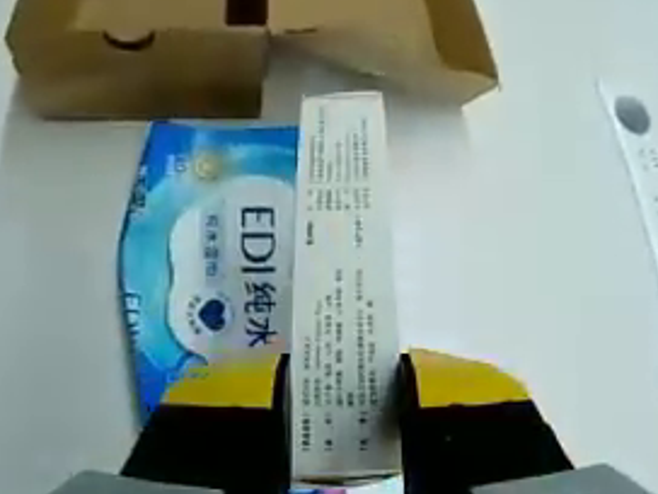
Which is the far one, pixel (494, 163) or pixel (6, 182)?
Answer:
Pixel (494, 163).
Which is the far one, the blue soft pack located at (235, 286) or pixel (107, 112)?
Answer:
Pixel (107, 112).
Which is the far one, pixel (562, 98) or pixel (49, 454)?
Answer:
Pixel (562, 98).
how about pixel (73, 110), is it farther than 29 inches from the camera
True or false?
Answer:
False.
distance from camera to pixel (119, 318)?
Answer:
11.0 inches.
